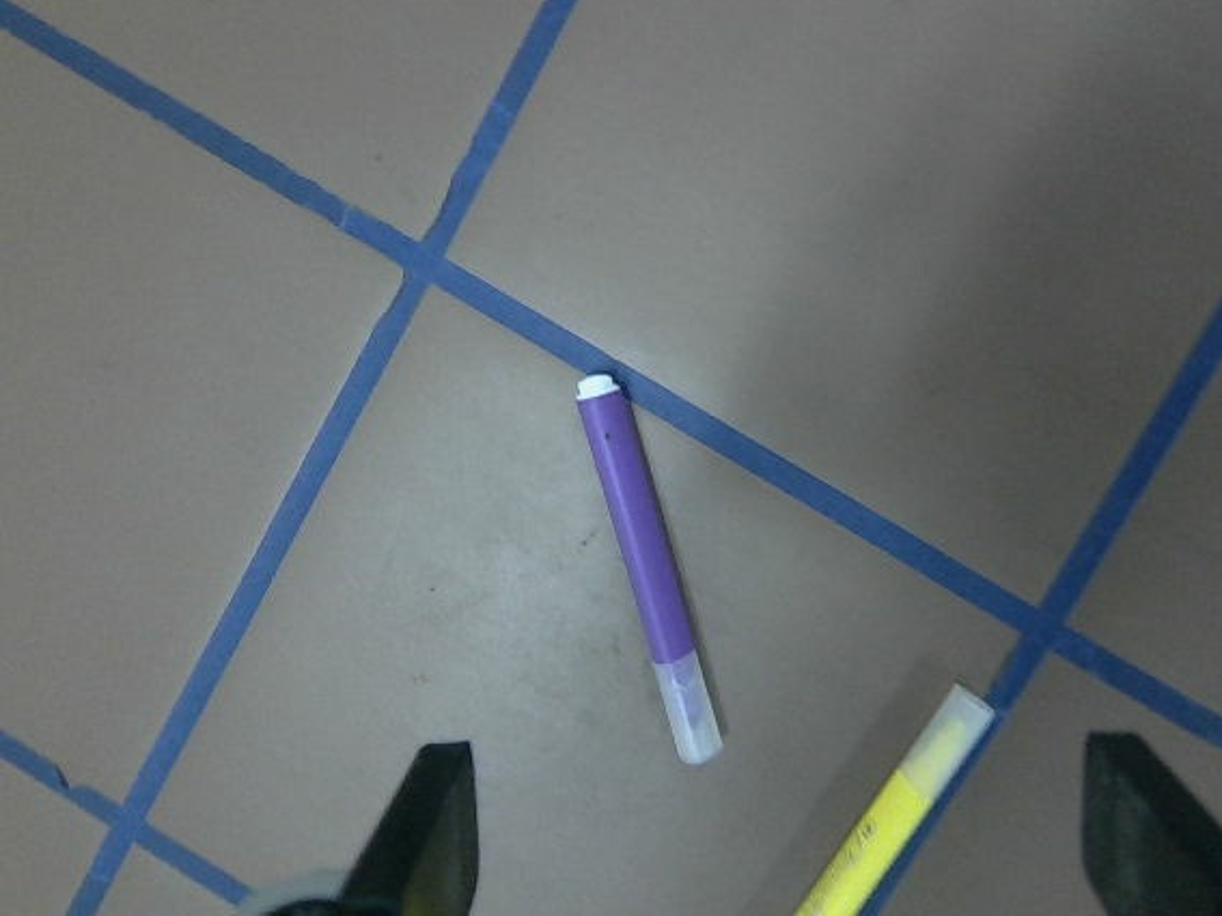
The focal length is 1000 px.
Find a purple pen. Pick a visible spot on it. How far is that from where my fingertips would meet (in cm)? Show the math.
Where the fingertips would meet: pixel (773, 761), depth ~ 16.0 cm
Purple pen: pixel (643, 567), depth ~ 33.6 cm
Ahead = object depth - fingertip depth = 33.6 - 16.0 = 17.6 cm
Right of the fingertips ~ -3.0 cm
Down from the fingertips ~ -0.2 cm
Straight-line distance = sqrt(ahead**2 + right**2 + down**2) = sqrt(17.6**2 + (-3.0)**2 + (-0.2)**2) = 17.9 cm
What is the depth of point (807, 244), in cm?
33.1
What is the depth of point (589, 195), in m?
0.34
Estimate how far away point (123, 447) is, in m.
0.36
